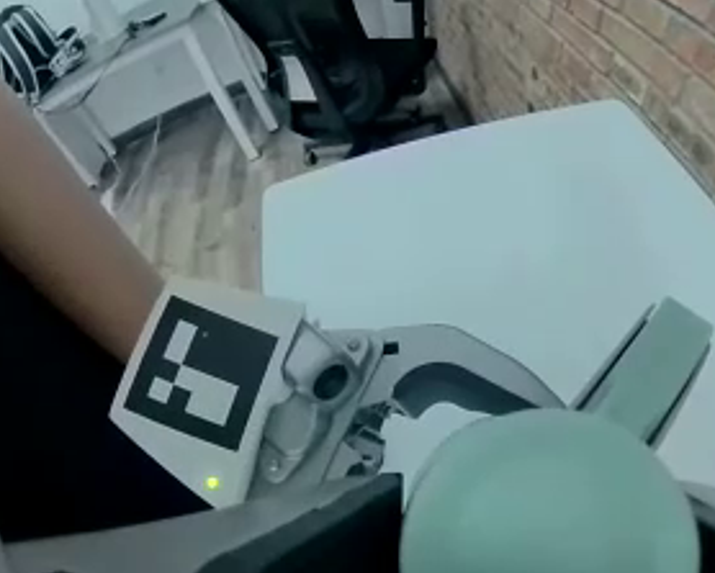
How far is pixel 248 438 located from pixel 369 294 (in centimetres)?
30.2

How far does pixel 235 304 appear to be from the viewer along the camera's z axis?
0.179 metres

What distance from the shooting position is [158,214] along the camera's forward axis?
2040mm

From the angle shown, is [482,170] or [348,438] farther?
[482,170]

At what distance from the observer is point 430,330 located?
19.7 cm

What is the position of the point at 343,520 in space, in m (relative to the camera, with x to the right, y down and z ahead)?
(-0.006, 0.054, 0.087)

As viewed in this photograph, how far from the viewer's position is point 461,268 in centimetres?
43.1

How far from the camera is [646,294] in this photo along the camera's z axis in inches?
13.26

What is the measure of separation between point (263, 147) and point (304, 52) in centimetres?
98.4

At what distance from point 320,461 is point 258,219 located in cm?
167.2

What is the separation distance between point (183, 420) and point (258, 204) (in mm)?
1745

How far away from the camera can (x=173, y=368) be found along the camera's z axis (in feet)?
0.550

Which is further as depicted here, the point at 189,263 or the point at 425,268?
the point at 189,263

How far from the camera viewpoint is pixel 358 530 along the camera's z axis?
91 millimetres

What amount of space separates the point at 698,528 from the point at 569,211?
1.446ft

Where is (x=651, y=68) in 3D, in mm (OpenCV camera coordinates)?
(396, -335, 409)

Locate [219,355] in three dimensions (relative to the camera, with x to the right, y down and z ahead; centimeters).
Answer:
(-5.8, 2.8, 17.1)

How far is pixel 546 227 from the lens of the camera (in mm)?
424

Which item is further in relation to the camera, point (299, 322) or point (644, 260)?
point (644, 260)

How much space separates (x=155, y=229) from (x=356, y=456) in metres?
2.083

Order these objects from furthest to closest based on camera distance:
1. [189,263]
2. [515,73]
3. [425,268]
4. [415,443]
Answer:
[189,263] > [515,73] > [425,268] > [415,443]

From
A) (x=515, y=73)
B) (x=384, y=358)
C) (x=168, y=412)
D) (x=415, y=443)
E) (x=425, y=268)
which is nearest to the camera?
(x=168, y=412)

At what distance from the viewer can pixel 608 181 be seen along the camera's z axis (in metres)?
0.430
